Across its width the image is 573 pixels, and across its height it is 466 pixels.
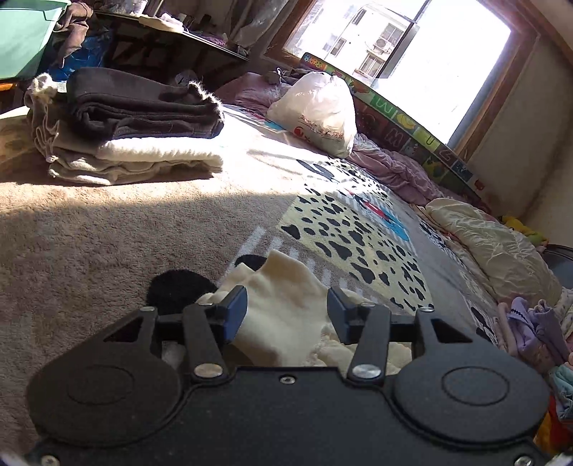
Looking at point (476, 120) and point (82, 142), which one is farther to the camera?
point (476, 120)

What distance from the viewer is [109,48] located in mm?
732

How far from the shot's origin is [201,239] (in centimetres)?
24.5

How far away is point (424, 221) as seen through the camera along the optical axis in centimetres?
107.5

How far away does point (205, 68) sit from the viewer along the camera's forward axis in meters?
1.562

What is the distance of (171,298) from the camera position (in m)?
0.174

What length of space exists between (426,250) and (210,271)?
65.3 centimetres

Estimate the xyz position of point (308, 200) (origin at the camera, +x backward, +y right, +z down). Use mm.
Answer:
(-486, 39, -55)

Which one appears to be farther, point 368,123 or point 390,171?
point 368,123

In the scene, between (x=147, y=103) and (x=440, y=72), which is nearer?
(x=147, y=103)

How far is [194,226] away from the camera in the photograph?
10.09 inches

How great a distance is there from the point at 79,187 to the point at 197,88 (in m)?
0.215

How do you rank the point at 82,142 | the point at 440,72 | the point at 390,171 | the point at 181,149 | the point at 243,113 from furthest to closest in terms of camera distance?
1. the point at 440,72
2. the point at 390,171
3. the point at 243,113
4. the point at 181,149
5. the point at 82,142

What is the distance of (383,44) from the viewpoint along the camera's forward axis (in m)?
1.354

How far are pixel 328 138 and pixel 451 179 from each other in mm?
1084

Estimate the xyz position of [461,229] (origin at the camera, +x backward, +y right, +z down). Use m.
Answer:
(-0.951, 0.731, -0.004)

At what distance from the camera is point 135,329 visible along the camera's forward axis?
0.261 feet

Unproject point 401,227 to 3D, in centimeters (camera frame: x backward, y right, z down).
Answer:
(-71.4, 32.5, -1.0)

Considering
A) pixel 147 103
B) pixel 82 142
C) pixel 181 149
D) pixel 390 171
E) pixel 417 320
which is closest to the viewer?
pixel 417 320

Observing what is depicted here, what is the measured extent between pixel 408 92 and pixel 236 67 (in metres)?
1.152

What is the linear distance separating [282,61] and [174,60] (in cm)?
82.7

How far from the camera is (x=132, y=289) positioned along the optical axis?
16.0 centimetres

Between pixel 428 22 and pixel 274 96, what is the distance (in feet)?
4.217
